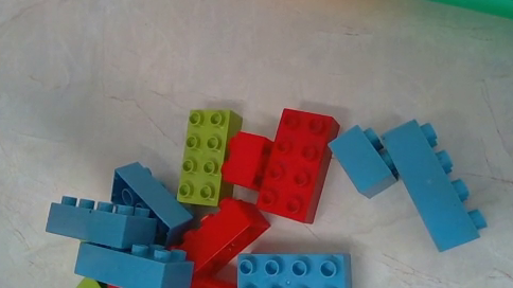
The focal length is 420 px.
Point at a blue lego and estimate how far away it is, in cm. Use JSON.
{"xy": [437, 196], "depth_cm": 19.7}
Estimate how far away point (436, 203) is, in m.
0.197
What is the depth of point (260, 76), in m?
0.288
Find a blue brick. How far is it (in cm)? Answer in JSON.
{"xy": [292, 283], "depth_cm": 23.3}
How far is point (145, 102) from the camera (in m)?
0.329
